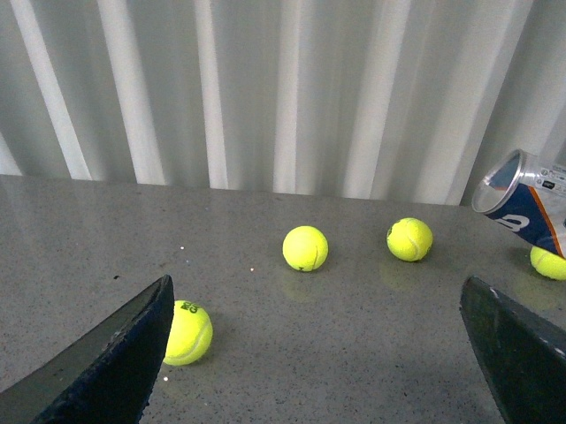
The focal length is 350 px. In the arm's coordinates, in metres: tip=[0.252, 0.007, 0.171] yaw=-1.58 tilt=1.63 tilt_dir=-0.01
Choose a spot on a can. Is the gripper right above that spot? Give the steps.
Can: pixel (522, 194)
Spot straight below the gripper: below the picture
Offset right in the picture ~ 0.220 m
Offset up in the picture ~ 0.224 m
Picture right, in the arm's axes = (cos(yaw), sin(yaw)) = (cos(-1.58), sin(-1.58)) = (-0.009, -1.000)
Picture up, in the arm's axes = (-sin(yaw), cos(yaw)) = (1.000, -0.009)
Move = offset right * picture right + offset up * picture up = 0.220 * (-0.009, -1.000) + 0.224 * (1.000, -0.009) = (0.222, -0.222) m
New position = tip + move = (0.252, 0.007) + (0.222, -0.222) = (0.474, -0.215) m
Distance to move = sqrt(0.222**2 + (-0.222)**2) = 0.314 m
Lined up (within 0.02 m)? 0.314 >= 0.02, so no
